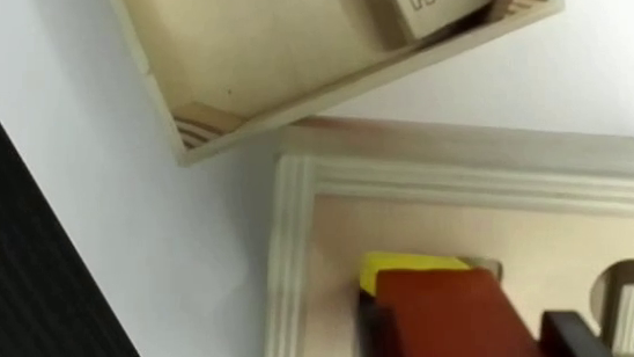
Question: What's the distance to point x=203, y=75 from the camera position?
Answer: I'd say 33.3cm.

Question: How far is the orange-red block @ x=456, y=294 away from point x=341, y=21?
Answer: approx 16.8cm

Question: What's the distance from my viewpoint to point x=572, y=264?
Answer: Its depth is about 21.1cm.

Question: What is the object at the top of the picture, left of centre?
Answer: It is a shallow, light-coloured wooden tray or box.

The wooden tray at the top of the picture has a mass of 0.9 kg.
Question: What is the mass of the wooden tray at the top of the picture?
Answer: 0.9 kg

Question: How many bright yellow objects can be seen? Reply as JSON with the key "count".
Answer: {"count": 1}

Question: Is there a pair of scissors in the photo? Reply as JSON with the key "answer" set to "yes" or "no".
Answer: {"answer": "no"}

